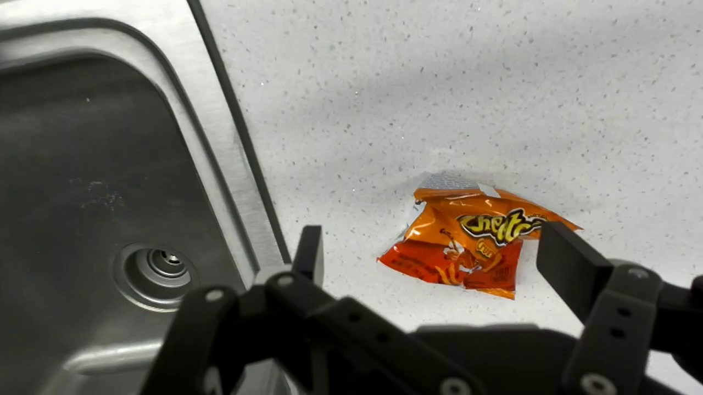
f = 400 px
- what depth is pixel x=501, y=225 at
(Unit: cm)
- 27.2 cm
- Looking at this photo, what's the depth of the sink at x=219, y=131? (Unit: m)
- 0.293 m
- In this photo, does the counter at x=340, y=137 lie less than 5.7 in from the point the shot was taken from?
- No
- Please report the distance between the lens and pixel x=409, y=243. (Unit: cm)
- 31.5 cm
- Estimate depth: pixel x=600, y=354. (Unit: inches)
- 3.0 in
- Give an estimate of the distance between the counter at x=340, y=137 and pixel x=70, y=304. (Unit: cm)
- 48.9 cm
